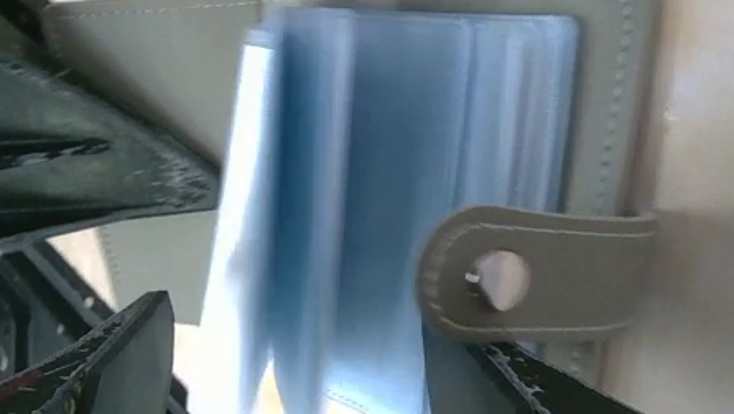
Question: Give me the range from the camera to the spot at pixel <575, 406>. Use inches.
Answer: 3.5 in

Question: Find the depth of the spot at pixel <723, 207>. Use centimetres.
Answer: 12.7 cm

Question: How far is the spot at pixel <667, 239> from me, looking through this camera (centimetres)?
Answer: 13.4 cm

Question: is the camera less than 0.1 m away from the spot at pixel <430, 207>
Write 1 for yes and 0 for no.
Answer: 0

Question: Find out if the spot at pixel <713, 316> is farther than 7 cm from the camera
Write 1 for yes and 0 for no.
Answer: 1

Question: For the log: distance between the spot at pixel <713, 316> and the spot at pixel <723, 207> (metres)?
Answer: 0.020 m

